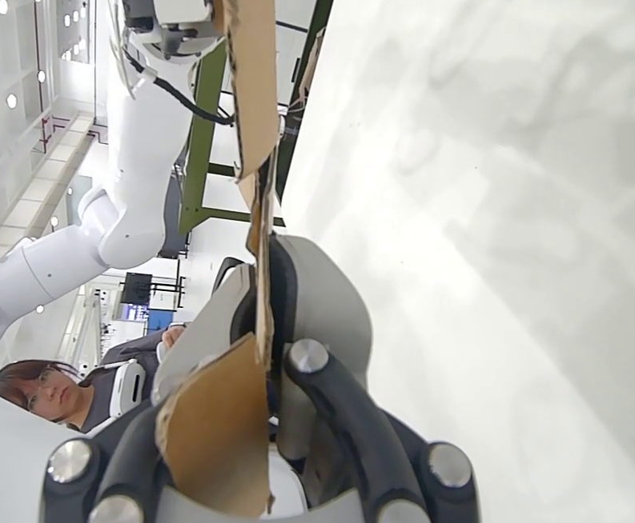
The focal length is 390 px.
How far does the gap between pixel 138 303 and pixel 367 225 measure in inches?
219.55

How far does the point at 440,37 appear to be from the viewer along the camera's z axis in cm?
34.2

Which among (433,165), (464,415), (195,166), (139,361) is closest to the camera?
(464,415)

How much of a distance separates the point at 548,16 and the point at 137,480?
322 mm

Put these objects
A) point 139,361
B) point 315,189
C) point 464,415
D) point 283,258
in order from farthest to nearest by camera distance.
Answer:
point 139,361
point 315,189
point 464,415
point 283,258

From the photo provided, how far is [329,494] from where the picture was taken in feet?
0.266

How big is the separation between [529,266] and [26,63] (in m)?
7.946

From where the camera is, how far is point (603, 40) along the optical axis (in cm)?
21.3

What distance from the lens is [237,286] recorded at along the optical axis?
111 mm

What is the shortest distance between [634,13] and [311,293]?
23.6cm

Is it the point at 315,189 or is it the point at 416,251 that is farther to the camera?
the point at 315,189

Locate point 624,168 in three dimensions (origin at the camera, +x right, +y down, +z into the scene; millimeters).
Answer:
(158, -48, 201)

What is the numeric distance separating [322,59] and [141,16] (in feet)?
1.559

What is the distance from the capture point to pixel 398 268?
388 millimetres

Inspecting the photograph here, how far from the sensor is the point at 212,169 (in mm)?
950

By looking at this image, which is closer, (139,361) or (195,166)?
(195,166)

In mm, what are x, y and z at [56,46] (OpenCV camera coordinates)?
(-4393, -3646, 5743)

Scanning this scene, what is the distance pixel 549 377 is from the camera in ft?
0.762

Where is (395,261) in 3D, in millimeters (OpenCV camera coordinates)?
(76, 0, 391)

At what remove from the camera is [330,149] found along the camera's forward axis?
0.564 meters

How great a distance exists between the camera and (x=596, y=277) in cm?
21.2

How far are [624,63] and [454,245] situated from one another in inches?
6.11

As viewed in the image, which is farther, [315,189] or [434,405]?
[315,189]
